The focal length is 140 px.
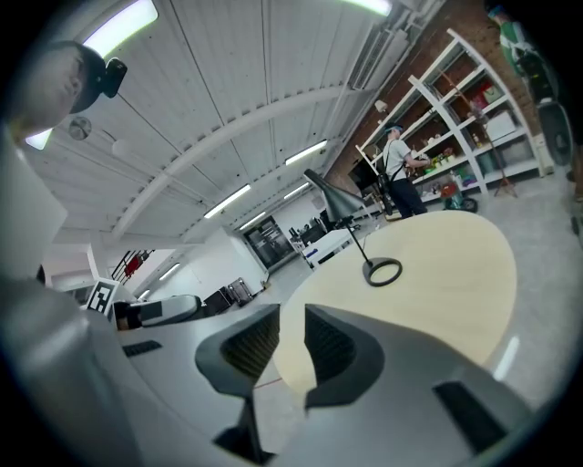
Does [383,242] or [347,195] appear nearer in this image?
[347,195]

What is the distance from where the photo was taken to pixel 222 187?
8.958 feet

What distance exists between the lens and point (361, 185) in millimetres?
3680

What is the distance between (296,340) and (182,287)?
4960 mm

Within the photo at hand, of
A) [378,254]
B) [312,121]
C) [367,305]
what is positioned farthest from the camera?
[312,121]

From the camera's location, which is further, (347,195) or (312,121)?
(312,121)

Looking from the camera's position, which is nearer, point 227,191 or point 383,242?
point 383,242

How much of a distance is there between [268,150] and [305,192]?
216.4 cm

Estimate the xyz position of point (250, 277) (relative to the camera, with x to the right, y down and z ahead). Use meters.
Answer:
(-1.430, 1.320, 4.213)

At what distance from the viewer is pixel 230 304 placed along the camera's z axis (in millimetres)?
3823

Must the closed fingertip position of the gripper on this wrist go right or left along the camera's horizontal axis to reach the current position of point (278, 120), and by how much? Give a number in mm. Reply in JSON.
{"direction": "left", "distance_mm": 282}

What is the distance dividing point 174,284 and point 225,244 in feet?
7.394

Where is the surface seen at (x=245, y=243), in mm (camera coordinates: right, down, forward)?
(-1669, 202, 4434)

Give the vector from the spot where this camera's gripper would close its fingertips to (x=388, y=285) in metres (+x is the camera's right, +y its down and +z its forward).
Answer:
(0.303, 0.099, 0.263)

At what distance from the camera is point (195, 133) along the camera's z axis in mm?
1261

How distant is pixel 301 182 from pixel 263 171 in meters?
1.632

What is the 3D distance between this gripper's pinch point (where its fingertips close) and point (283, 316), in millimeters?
605

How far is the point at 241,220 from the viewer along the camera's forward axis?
4345 mm

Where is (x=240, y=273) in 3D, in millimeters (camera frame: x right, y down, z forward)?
(-1725, 1132, 4032)

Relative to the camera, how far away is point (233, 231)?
444.7 cm

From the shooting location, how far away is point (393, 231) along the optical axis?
0.683 meters

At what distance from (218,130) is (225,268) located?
3648 mm

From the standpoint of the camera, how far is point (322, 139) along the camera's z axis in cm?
325.4

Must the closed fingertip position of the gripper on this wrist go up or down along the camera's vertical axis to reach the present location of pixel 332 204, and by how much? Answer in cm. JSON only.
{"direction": "up", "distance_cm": 16.1}

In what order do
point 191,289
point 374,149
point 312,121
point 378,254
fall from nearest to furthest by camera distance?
1. point 378,254
2. point 312,121
3. point 374,149
4. point 191,289

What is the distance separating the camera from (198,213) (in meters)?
2.930

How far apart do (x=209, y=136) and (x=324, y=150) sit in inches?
113.43
